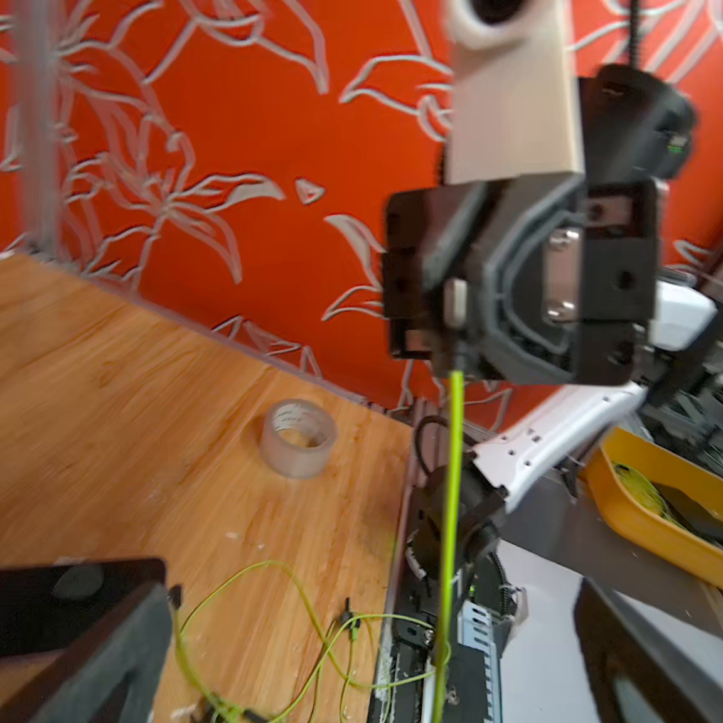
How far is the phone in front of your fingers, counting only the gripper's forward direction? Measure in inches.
6.2 in
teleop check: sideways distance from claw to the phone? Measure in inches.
Left 11.0 in
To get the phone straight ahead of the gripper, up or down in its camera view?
Down
